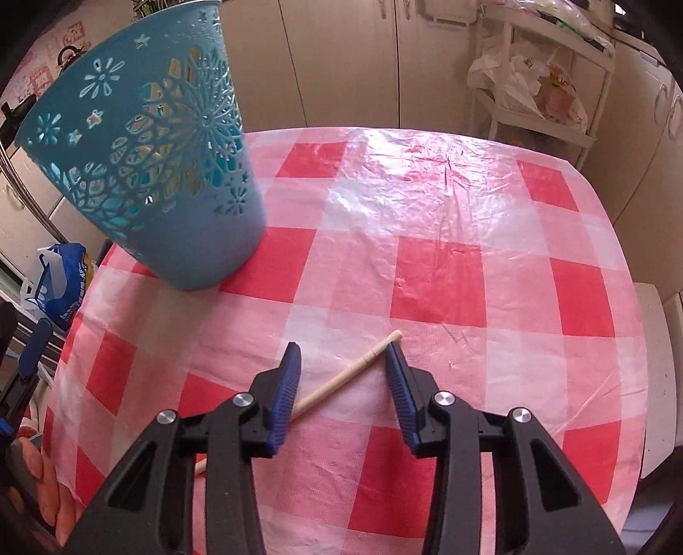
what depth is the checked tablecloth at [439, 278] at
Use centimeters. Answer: 14
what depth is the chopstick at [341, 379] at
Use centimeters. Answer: 12
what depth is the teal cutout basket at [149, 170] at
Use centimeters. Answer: 7
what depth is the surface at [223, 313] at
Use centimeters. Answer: 15
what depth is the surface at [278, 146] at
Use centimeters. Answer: 24
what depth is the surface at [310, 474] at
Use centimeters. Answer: 10
